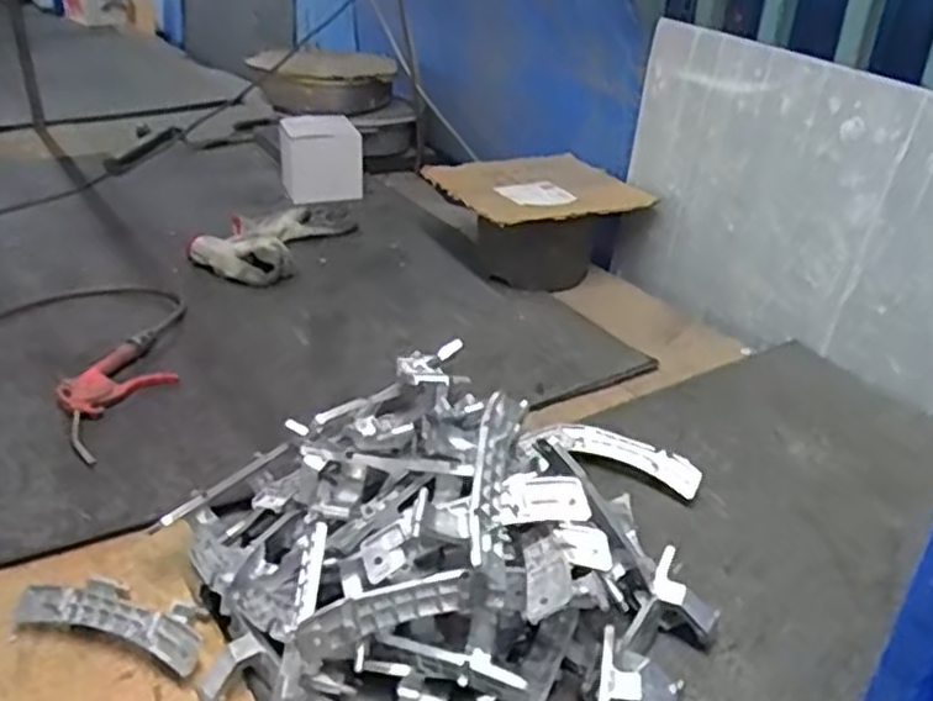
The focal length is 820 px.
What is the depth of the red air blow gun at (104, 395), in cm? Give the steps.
Endpoints: (70, 443), (177, 376)
Physical span ~ 14.2 cm
Apparent span = sqrt((177 - 70)**2 + (443 - 376)**2) = 126 px
Depth = focal length * physical span / apparent span = 820 * 14.2 / 126 = 92.4 cm
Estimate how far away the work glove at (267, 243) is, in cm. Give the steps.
Endpoints: (188, 256), (356, 229)
Physical span ~ 27.3 cm
Apparent span = sqrt((356 - 188)**2 + (256 - 229)**2) = 170 px
Depth = focal length * physical span / apparent span = 820 * 27.3 / 170 = 131.7 cm
